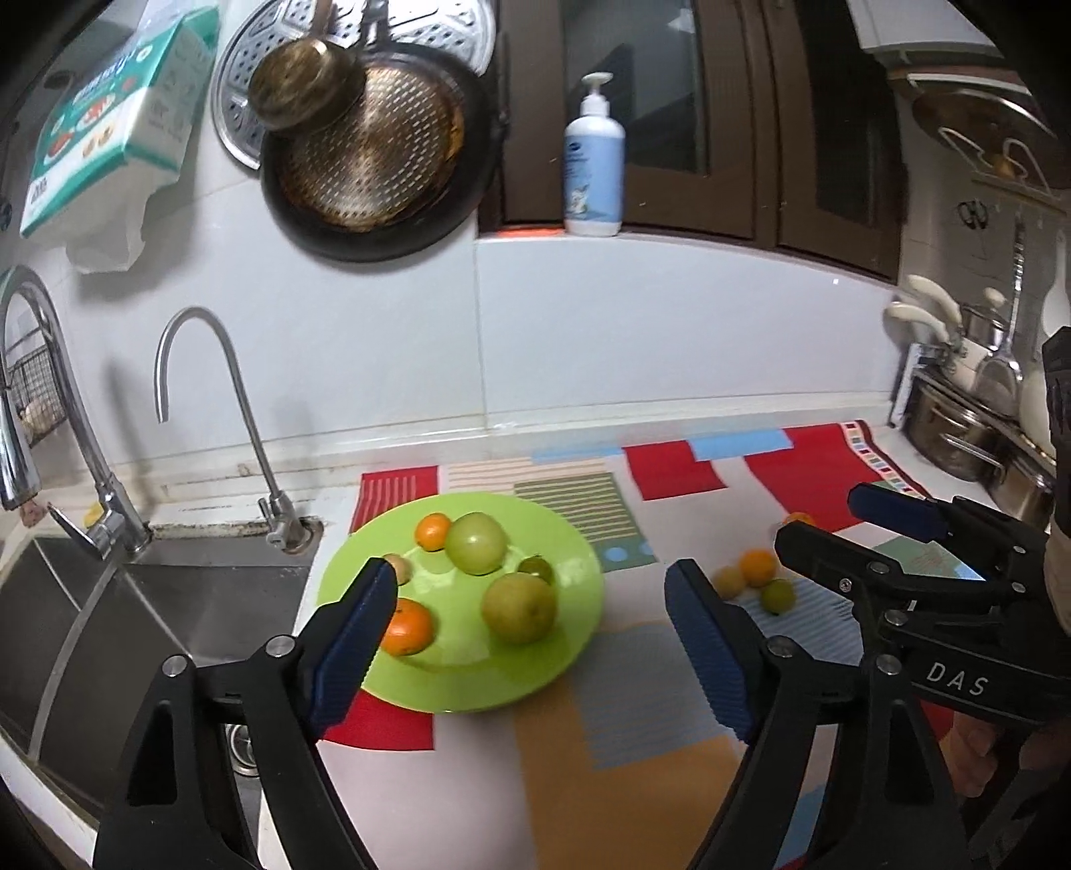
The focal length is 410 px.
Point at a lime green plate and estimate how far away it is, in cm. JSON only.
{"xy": [576, 643], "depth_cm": 24.9}
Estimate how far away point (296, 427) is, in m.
0.417
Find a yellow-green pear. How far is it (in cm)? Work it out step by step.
Pixel: (521, 607)
Endpoints: (480, 609), (557, 609)
Span in the image = 557 - 480 = 77 px
Actual span ≈ 5.0 cm
Distance = focal length × actual span / span in the image = 410 × 5.0 / 77 = 26.6 cm
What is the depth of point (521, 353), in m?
0.418
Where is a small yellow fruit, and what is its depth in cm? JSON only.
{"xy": [728, 581], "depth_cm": 28.4}
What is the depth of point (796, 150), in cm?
36.9
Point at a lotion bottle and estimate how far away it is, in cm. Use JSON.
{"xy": [594, 161], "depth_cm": 32.7}
